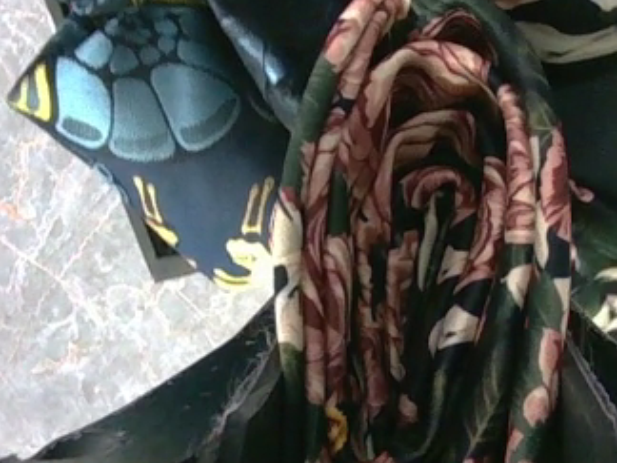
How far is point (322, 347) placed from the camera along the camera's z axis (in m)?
0.104

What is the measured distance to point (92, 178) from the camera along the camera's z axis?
368 millimetres

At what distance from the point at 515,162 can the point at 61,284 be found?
1.097 ft

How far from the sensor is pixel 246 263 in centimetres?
19.5

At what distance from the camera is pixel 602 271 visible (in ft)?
0.409

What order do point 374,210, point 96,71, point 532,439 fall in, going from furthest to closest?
point 96,71, point 374,210, point 532,439

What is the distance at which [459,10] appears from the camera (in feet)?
0.350

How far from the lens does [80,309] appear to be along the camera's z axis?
1.320 feet

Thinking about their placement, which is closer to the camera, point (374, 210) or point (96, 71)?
point (374, 210)

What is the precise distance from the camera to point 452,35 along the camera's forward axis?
110mm

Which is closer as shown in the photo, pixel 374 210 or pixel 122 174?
pixel 374 210

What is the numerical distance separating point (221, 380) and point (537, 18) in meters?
0.065

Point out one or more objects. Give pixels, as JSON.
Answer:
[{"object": "teal tie", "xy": [132, 80]}, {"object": "rolled dark floral tie", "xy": [427, 168]}]

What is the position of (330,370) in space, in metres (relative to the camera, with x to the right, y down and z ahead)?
(0.003, 0.017, 0.104)

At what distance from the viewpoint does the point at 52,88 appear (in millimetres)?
177

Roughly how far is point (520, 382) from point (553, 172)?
2.6cm

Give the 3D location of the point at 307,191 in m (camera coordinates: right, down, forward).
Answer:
(0.000, -0.005, 0.105)
